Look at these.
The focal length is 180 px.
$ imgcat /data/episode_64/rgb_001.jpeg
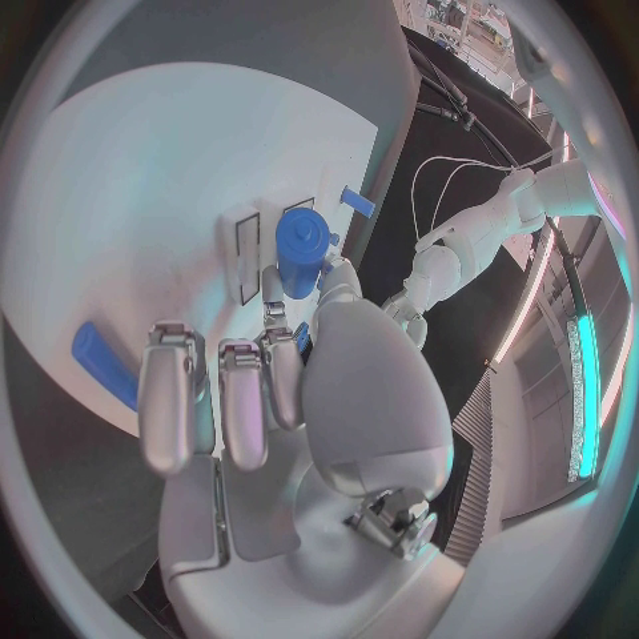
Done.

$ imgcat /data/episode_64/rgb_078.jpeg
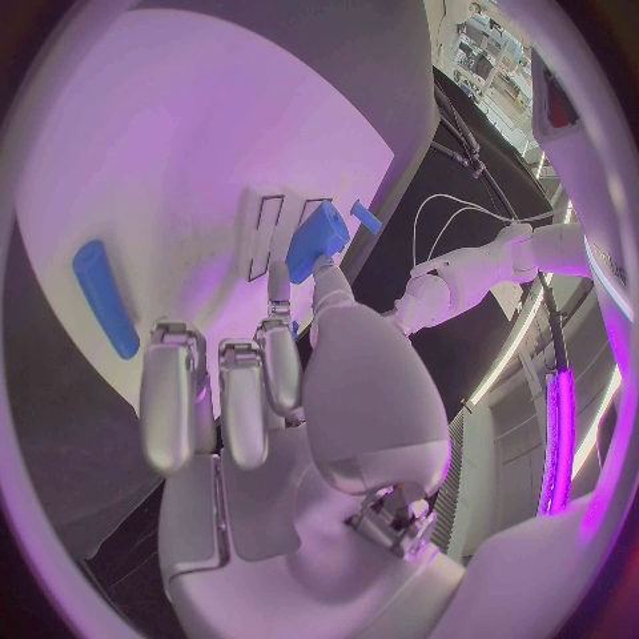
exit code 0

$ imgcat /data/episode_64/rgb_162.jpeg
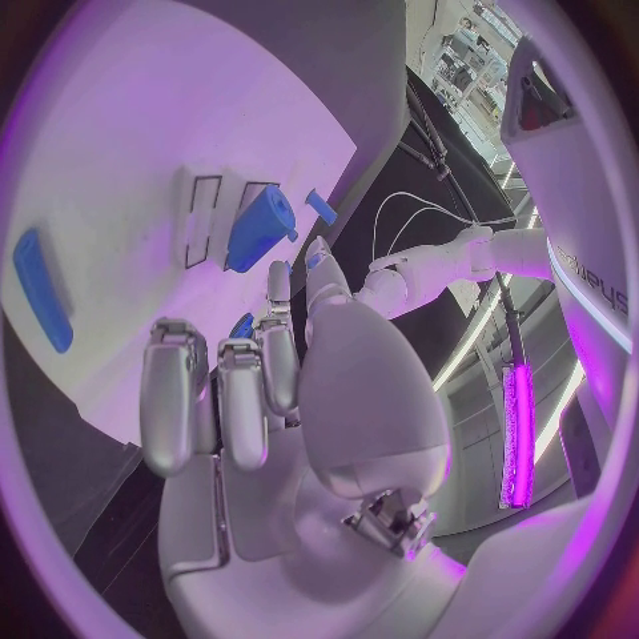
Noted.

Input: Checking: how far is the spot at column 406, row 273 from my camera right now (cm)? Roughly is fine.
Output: about 35 cm
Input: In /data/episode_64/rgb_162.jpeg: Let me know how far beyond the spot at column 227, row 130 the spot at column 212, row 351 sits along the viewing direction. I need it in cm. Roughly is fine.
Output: about 19 cm
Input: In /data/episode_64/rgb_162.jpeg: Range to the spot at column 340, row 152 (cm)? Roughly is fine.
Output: about 21 cm
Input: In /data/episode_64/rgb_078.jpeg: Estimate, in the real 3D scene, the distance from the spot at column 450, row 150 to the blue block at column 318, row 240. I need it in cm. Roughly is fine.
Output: about 75 cm
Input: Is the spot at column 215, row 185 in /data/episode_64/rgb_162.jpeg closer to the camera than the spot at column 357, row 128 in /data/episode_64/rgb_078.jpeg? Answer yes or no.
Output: yes
